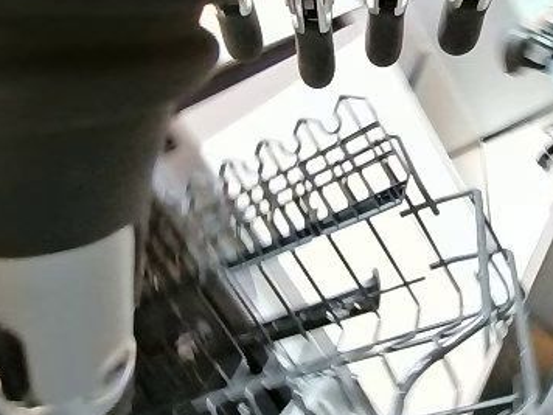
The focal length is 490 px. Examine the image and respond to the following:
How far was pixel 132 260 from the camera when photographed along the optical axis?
0.08 metres

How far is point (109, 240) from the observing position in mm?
74

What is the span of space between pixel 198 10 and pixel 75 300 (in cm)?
4.8

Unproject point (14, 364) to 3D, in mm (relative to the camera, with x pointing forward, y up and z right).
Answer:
(86, -25, -42)

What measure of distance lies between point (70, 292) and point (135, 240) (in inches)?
0.48

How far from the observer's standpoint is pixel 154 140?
6.8 centimetres

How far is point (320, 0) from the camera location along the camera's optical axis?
0.507 feet

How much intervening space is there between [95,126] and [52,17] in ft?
0.04

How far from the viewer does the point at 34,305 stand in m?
0.08

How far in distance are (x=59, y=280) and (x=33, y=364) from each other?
0.066ft

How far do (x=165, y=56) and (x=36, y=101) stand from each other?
15 millimetres

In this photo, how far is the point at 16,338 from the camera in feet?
0.27

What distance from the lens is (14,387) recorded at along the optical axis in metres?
0.09

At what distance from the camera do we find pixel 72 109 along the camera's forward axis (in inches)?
2.29

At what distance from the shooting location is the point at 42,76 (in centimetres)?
5.5

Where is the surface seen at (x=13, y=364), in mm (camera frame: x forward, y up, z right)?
(86, -25, -43)

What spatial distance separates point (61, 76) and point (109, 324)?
45mm

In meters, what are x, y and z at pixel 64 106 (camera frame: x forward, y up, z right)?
(0.058, 0.012, -0.024)
